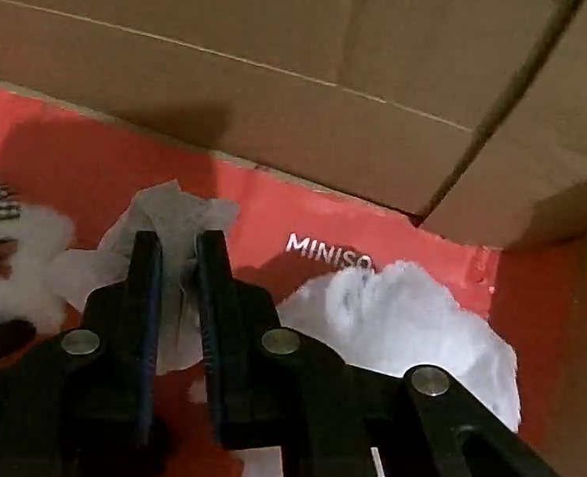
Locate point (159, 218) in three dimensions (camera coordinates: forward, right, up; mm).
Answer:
(130, -36, 5)

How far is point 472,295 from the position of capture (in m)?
0.196

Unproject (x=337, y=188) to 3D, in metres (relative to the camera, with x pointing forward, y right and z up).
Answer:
(0.196, 0.018, 0.020)

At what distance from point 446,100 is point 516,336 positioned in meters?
0.111

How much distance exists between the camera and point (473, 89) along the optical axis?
11.7 cm

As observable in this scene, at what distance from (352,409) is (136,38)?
0.414ft

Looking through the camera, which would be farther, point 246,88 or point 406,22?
point 246,88

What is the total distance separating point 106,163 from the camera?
194mm

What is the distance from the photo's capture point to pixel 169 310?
127 millimetres

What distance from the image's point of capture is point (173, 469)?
6.39 inches

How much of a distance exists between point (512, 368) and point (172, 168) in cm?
15.1

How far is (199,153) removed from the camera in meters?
0.198

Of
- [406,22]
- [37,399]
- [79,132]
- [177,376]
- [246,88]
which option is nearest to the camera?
[37,399]

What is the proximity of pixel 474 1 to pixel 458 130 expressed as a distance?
4.9cm

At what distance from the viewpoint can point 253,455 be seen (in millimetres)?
128

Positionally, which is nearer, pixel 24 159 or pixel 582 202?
pixel 582 202

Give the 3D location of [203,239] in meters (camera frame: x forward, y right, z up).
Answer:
(0.115, -0.021, 0.000)

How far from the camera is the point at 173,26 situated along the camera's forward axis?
0.128 meters

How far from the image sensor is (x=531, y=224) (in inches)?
6.78

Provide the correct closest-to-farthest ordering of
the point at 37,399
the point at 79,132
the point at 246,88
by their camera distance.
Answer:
the point at 37,399 → the point at 246,88 → the point at 79,132

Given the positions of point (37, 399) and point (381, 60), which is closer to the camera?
point (37, 399)

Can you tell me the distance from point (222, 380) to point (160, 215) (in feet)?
0.208

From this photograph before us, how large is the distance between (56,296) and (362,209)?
0.397 ft
